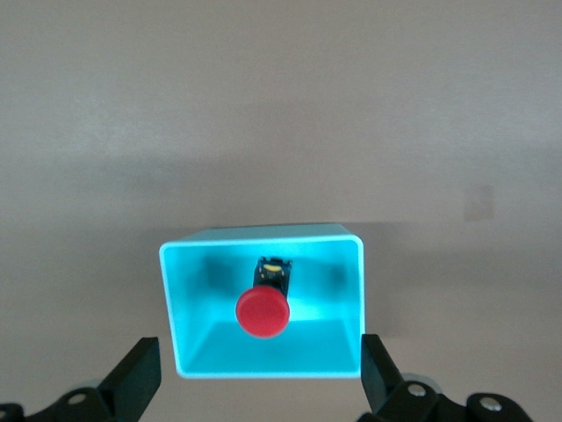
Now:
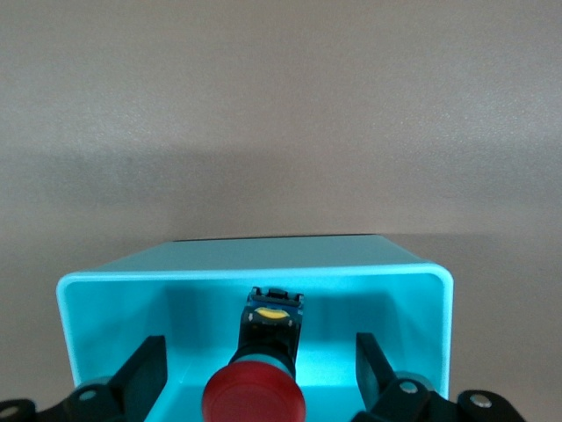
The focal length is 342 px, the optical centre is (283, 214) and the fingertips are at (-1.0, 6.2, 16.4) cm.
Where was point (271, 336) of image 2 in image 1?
[272, 280]
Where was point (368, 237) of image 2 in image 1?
[328, 224]
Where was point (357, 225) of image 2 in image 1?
[322, 216]
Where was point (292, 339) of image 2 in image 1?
[284, 283]
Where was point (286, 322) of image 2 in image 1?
[280, 273]
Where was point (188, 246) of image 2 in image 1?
[221, 230]
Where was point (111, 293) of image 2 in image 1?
[182, 258]
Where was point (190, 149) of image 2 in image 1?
[217, 157]
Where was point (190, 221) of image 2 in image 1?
[220, 213]
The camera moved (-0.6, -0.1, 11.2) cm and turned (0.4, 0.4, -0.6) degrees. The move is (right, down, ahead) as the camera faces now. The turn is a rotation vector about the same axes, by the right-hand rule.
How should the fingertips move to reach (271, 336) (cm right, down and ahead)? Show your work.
In image 1: (272, 280)
Lens distortion: small
Without the rotation = (272, 280) rotated by (-0.4, -0.4, 0.6) degrees = (269, 282)
Disparity in y = 282 - 336 = -54 px
Pixels from centre = 282 - 214 = 68 px
Depth = (focal length × move down - pixels from centre × move ahead) / disparity = (342 × (-0.1) - 68 × 11.2) / (-54) = (-34.2 - 761.6) / (-54) = -795.8 / (-54) = 14.7 cm
Right of the camera = (x - centre x) × depth / focal length = (271 - 283) × 14.7 / 342 = -0.5 cm
Down from the camera = (y - centre y) × depth / focal length = (336 - 214) × 14.7 / 342 = 5.2 cm
From the fingertips = (right, down, depth) - fingertips = (-0.5, 5.2, 14.7) - (-1.0, 6.2, 16.4) = (0.5, -1.0, -1.7) cm
Is that point where the fingertips would close? maybe
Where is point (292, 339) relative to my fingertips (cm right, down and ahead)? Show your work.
In image 1: (284, 283)
Lens distortion: small
Without the rotation = (284, 283) rotated by (-0.4, -0.4, 0.6) degrees = (281, 285)
Disparity in y = 285 - 339 = -54 px
Pixels from centre = 285 - 214 = 71 px
Depth = (focal length × move down - pixels from centre × move ahead) / disparity = (342 × (-0.1) - 71 × 11.2) / (-54) = (-34.2 - 795.2) / (-54) = -829.4 / (-54) = 15.4 cm
Right of the camera = (x - centre x) × depth / focal length = (292 - 283) × 15.4 / 342 = 0.4 cm
Down from the camera = (y - centre y) × depth / focal length = (339 - 214) × 15.4 / 342 = 5.6 cm
From the fingertips = (right, down, depth) - fingertips = (0.4, 5.6, 15.4) - (-1.0, 6.2, 16.4) = (1.4, -0.6, -1.0) cm
Is that point where the fingertips would close? yes
